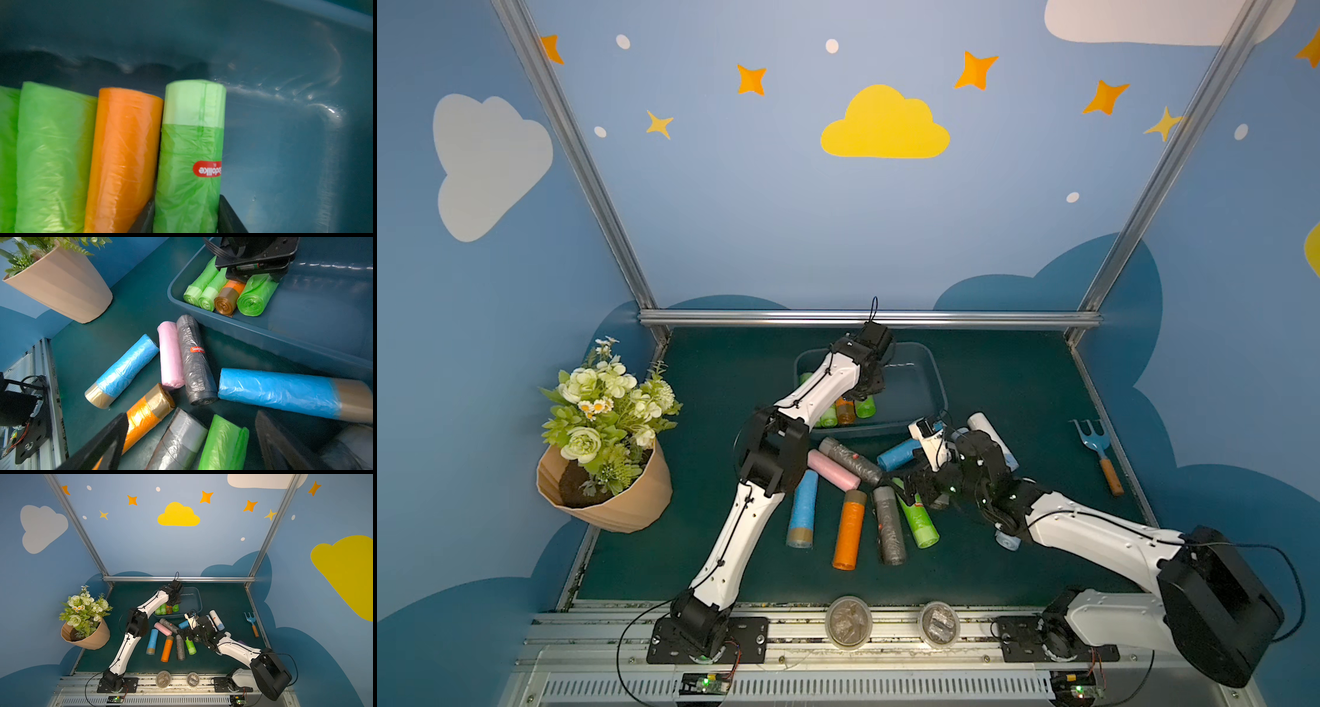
- extra depth of the point at x=280, y=126 over the point at x=287, y=40 (centimeters): 6
- extra depth of the point at x=274, y=175 over the point at x=53, y=25 (centimeters): 6
- range to the labelled green roll at x=191, y=141 (centimeters): 8
- the point at x=106, y=223 observed depth (centimeters): 8
- distance camera to the point at x=35, y=120 (centimeters): 7
